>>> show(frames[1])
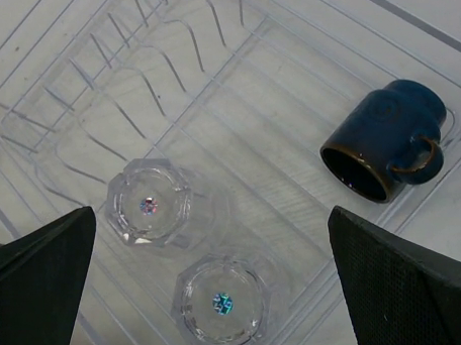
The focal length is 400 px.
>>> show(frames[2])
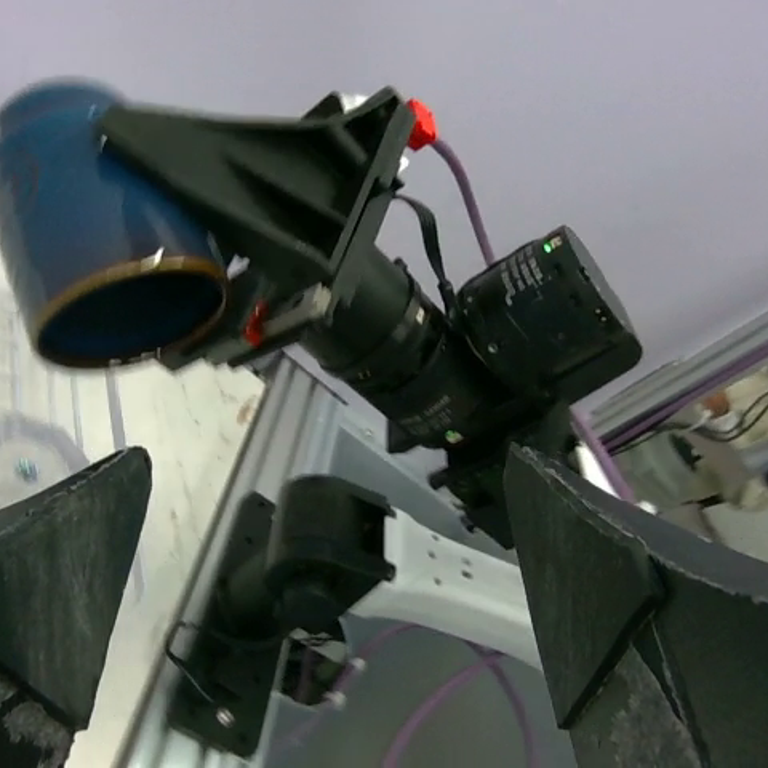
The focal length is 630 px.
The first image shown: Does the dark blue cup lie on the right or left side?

right

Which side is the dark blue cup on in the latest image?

left

